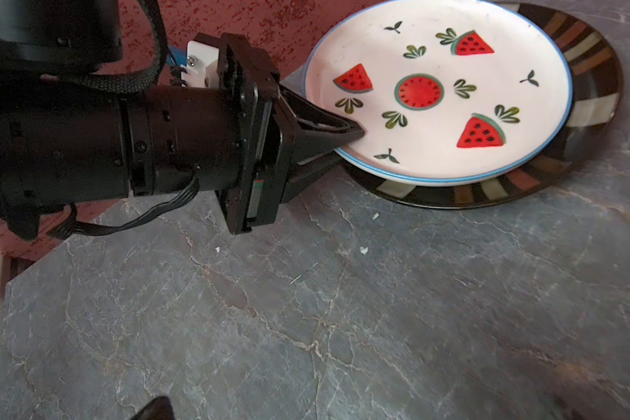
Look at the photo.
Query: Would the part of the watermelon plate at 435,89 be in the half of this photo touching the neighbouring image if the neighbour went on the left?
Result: no
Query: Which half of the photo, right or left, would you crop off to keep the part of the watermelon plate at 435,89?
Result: left
